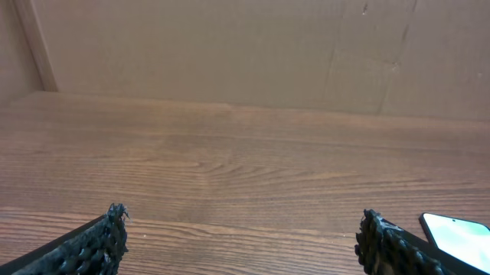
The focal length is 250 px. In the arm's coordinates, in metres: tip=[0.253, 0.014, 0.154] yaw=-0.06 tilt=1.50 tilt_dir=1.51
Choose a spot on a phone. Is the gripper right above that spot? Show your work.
Phone: at (460, 236)
Going straight down, the gripper lands: below the image
Error right in the image ~ 0.268 m
Error up in the image ~ 0.130 m
Image right, in the arm's axes = (cos(yaw), sin(yaw)) = (cos(-0.06), sin(-0.06)) = (0.998, -0.060)
Image up, in the arm's axes = (-sin(yaw), cos(yaw)) = (0.060, 0.998)
Move = error right * image right + error up * image up = 0.268 * (0.998, -0.060) + 0.130 * (0.060, 0.998) = (0.275, 0.114) m
Goal = tip + move = (0.253, 0.014) + (0.275, 0.114) = (0.528, 0.128) m
Distance to move = sqrt(0.275**2 + 0.114**2) = 0.298 m
Lined up (within 0.02 m)? 0.298 >= 0.02, so no
